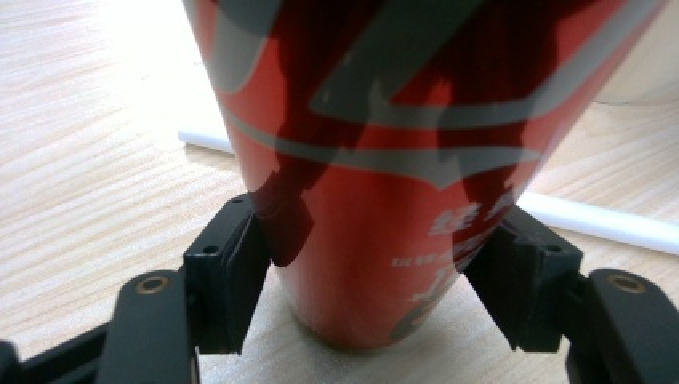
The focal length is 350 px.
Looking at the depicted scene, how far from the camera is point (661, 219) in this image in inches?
5.67

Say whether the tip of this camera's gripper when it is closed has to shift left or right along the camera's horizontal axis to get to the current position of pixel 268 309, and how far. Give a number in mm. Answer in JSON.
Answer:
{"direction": "left", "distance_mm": 35}

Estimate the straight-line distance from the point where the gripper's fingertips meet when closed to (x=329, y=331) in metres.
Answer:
0.04

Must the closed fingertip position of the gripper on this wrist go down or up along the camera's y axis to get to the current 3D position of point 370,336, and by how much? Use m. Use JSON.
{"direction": "down", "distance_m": 0.035}

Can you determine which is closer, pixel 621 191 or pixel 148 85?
pixel 621 191

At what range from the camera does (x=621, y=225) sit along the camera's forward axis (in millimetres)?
132

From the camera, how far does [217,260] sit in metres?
0.07

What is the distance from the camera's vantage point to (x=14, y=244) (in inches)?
5.37

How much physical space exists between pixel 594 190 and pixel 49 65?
11.68 inches

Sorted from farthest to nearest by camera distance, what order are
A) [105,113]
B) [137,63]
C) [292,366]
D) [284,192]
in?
1. [137,63]
2. [105,113]
3. [292,366]
4. [284,192]

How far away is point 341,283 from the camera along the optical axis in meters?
0.07

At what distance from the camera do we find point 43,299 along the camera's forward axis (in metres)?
0.12

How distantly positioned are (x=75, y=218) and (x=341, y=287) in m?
0.13

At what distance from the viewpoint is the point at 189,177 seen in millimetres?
155

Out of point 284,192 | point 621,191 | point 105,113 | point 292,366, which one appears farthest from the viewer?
point 105,113

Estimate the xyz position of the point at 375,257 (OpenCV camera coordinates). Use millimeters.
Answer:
(6, 11, 60)

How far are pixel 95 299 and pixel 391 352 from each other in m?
0.11

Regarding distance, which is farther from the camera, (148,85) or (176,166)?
(148,85)

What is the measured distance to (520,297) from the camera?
0.244ft

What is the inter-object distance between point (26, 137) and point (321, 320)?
0.18 m

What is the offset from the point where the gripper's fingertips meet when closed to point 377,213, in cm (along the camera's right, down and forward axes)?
(-0.4, -0.4, -6.1)

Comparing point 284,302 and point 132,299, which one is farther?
point 284,302

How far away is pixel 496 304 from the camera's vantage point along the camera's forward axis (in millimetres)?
84

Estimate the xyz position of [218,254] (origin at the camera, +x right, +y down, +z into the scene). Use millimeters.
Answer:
(-24, 12, 68)

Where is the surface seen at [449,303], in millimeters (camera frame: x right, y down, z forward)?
(39, 40, 124)

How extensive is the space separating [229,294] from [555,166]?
0.15m

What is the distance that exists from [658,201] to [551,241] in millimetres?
122
